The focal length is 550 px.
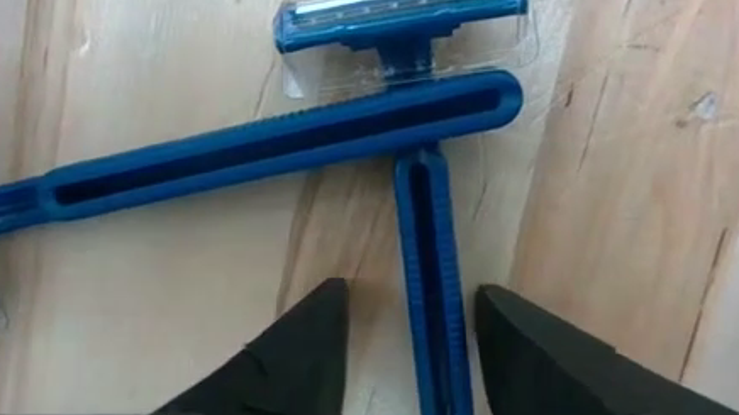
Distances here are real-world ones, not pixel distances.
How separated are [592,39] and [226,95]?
60 mm

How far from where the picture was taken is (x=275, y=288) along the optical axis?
0.096 meters

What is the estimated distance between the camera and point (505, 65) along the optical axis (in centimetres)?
9.0

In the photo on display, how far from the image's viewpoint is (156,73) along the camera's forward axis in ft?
0.293

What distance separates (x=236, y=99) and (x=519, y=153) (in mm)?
48

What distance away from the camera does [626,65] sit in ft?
0.294

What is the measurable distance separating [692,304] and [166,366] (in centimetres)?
9.5

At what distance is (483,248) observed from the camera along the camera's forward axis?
0.095 metres

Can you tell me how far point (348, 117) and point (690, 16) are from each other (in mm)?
58

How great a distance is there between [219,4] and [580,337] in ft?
0.248

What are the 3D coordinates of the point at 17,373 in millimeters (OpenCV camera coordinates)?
(-65, 31, 99)

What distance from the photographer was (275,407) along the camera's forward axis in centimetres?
6.0

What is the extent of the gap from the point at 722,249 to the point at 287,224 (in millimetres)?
75

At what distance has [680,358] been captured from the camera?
3.91 inches

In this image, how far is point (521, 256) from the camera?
9.6cm

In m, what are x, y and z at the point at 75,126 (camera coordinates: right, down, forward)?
(-0.049, -0.014, 0.091)

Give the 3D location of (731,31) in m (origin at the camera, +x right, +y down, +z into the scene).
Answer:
(0.059, -0.029, 0.089)

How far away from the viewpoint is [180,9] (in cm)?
8.8
